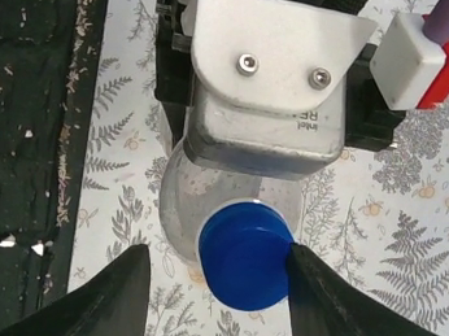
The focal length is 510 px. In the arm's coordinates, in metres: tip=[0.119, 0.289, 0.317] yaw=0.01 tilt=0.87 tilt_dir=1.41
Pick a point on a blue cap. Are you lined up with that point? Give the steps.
Blue cap: pixel (247, 240)
Going straight down, the gripper lands at: (218, 253)
Offset right in the image ~ 0.008 m
Offset up in the image ~ 0.004 m
Image right, in the arm's axes = (cos(yaw), sin(yaw)) = (cos(0.01), sin(0.01)) = (1.000, 0.010)
Image up, in the arm's axes = (-sin(yaw), cos(yaw)) = (-0.010, 1.000)
Move = offset right * image right + offset up * image up = 0.008 * (1.000, 0.010) + 0.004 * (-0.010, 1.000) = (0.008, 0.004) m
Target = tip + move = (0.119, 0.289) + (0.008, 0.004) = (0.127, 0.293) m
Distance to move = sqrt(0.008**2 + 0.004**2) = 0.009 m
Lined up (within 0.02 m)? 0.009 < 0.02, so yes
